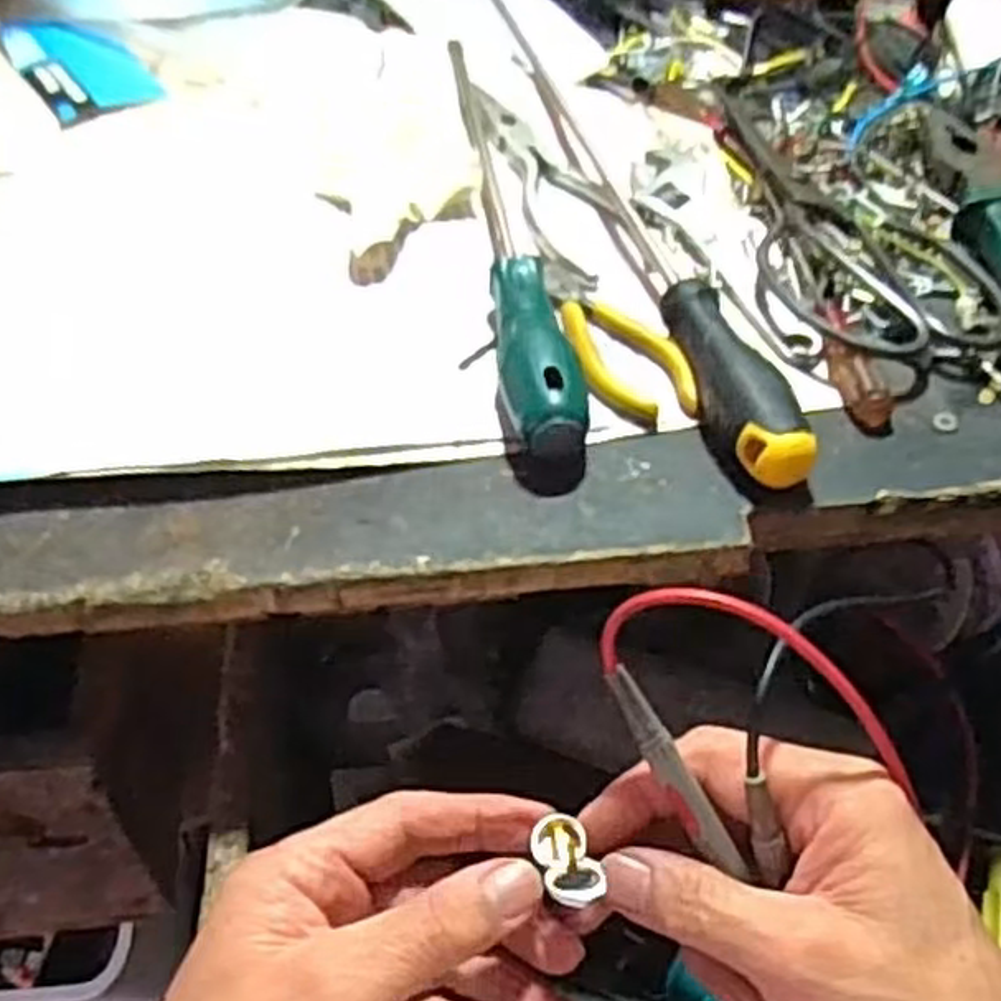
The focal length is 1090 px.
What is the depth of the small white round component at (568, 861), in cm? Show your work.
Opposite edges: (548, 814), (585, 909)
Physical span ≈ 2.9 cm
Span in the image = √((585 - 548)² + (909 - 814)²) = 102 px
Depth = focal length × physical span / span in the image = 1090 × 2.9 / 102 = 31.0 cm
